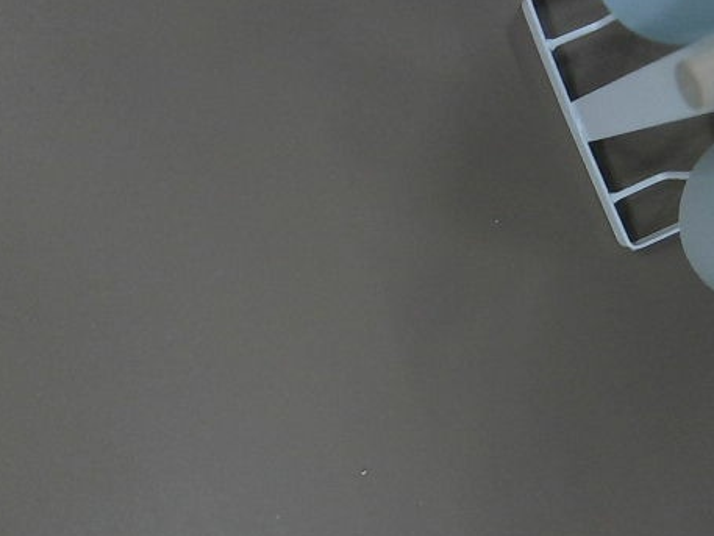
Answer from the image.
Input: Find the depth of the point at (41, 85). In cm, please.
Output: 36.0
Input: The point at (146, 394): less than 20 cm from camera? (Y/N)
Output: N
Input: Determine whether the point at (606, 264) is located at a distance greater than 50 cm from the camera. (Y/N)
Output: N
